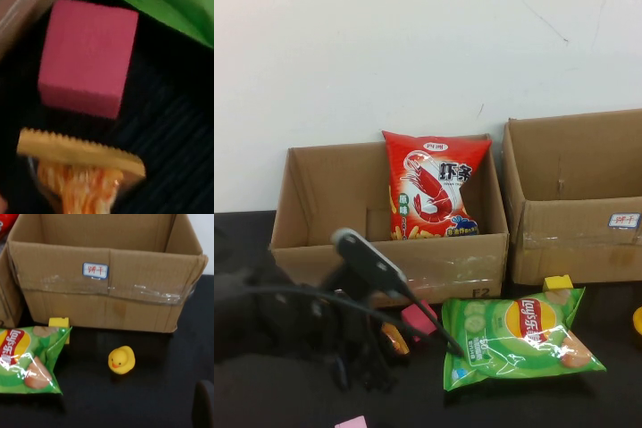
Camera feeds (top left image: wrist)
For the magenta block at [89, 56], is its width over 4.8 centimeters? No.
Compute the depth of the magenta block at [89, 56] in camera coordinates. 23.3 centimeters.
